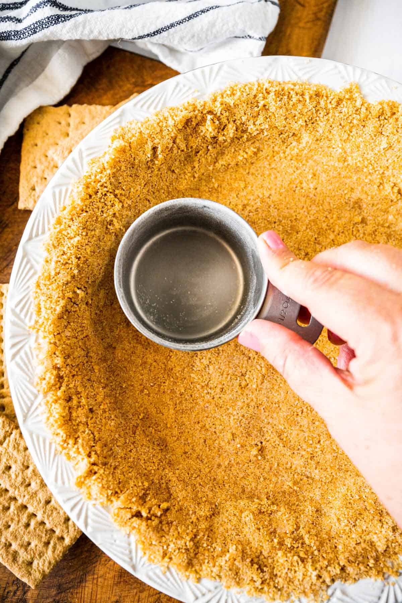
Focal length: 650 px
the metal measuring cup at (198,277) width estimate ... 70 mm
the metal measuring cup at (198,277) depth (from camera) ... 304 mm
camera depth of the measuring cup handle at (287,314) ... 267 mm
